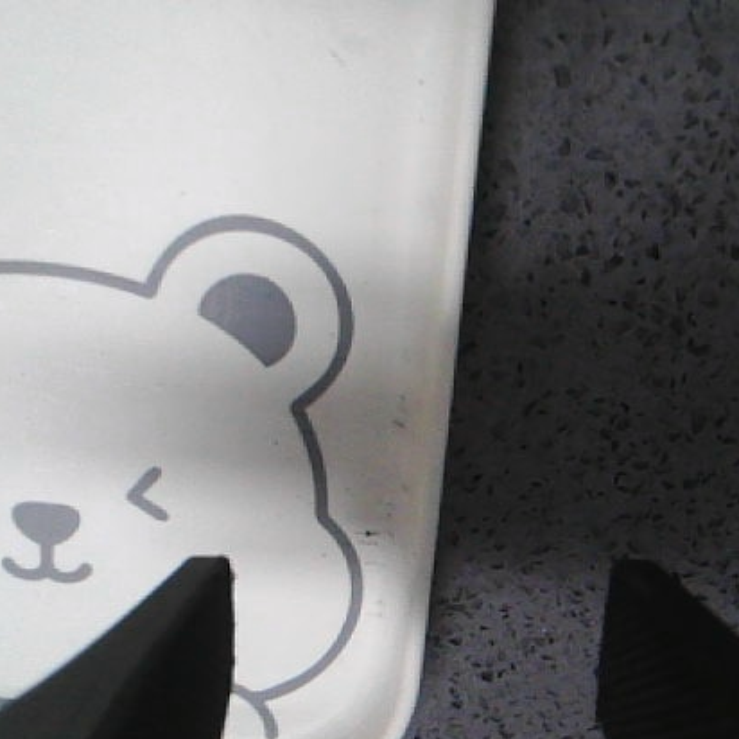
If I'm the end effector, what's the offset to the tray at (160, 232) from my fingertips?
(1) 4 cm to the right / 4 cm up / 5 cm forward (2) 4 cm to the left / 4 cm down / 5 cm forward (3) 4 cm to the right / 4 cm down / 5 cm forward (4) 4 cm to the left / 4 cm up / 5 cm forward
Answer: (4)
